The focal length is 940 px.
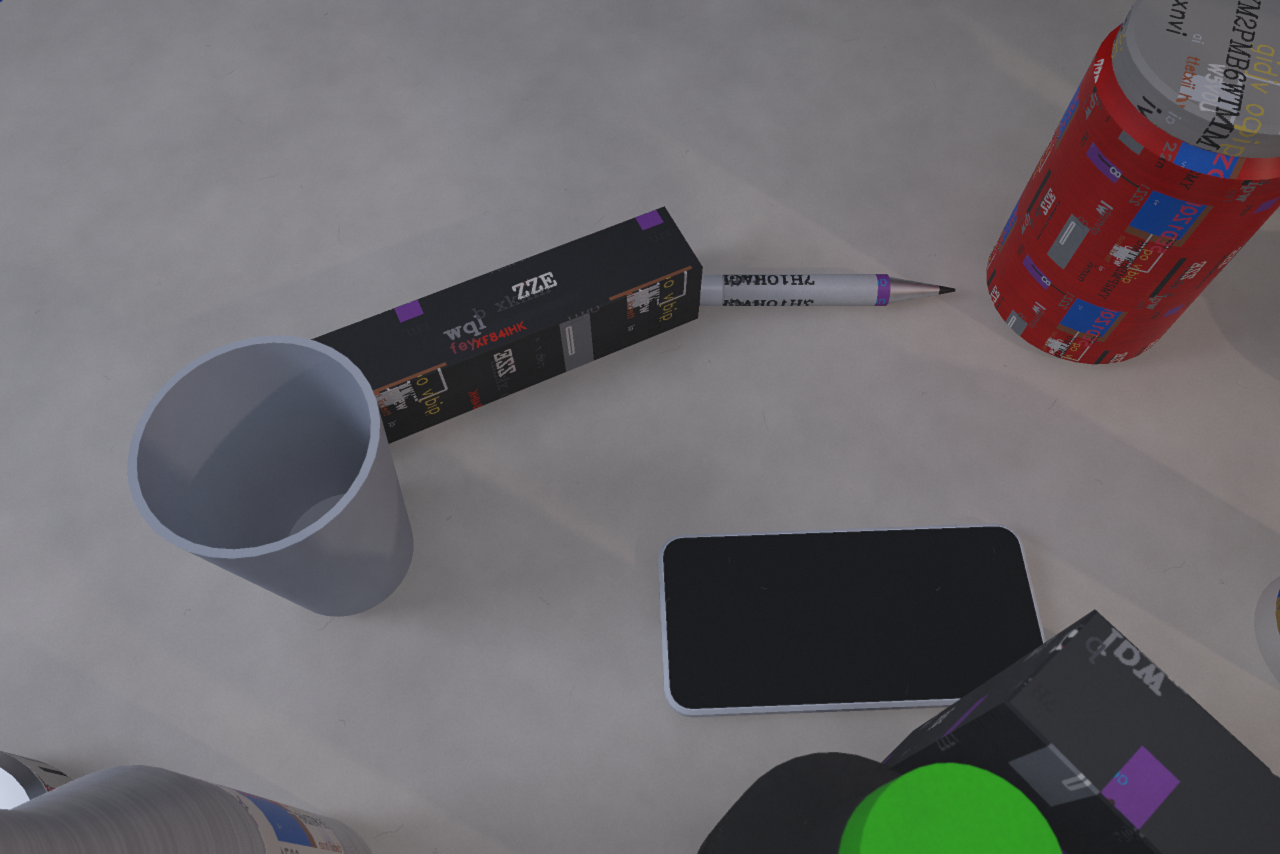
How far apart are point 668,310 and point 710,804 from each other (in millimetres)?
214

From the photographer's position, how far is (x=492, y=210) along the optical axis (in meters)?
0.488

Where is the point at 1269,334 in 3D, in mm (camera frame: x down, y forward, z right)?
(-45, 451, 303)

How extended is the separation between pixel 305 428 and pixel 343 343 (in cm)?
4.9

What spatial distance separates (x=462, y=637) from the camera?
1.263 ft

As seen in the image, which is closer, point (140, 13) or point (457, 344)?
point (457, 344)

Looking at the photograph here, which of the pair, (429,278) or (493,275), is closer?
(493,275)

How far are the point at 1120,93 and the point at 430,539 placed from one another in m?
0.321

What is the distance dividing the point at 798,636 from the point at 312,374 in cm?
21.3

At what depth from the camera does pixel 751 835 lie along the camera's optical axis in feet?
0.686

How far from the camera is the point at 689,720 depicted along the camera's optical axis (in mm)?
369

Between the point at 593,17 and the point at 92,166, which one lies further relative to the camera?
the point at 593,17

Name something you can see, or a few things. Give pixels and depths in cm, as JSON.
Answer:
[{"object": "phone", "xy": [841, 618], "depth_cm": 38.0}, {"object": "cup", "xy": [276, 473], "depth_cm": 37.9}]

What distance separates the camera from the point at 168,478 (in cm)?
32.0

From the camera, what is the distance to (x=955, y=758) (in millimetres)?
254

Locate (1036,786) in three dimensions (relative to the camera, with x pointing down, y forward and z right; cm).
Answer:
(8.6, 22.3, 9.4)

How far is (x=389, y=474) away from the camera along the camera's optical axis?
0.331 meters

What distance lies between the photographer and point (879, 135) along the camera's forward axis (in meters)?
0.511
